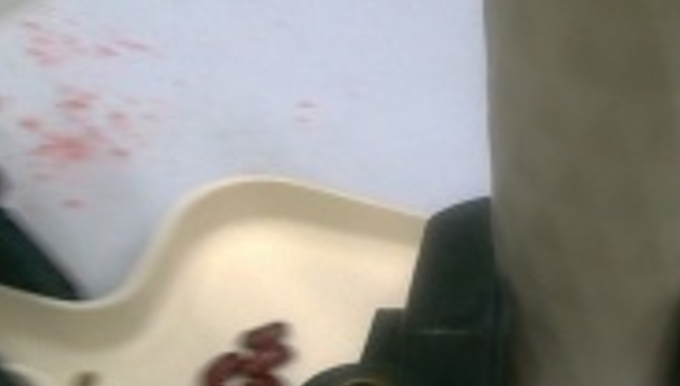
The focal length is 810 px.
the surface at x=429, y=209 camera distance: 32.2 centimeters
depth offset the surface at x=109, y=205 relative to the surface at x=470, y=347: 23.0 centimeters
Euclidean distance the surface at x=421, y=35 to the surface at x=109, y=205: 19.9 centimeters
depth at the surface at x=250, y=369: 25.1 centimeters
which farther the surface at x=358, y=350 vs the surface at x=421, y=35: the surface at x=421, y=35
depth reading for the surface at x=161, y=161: 32.8 centimeters
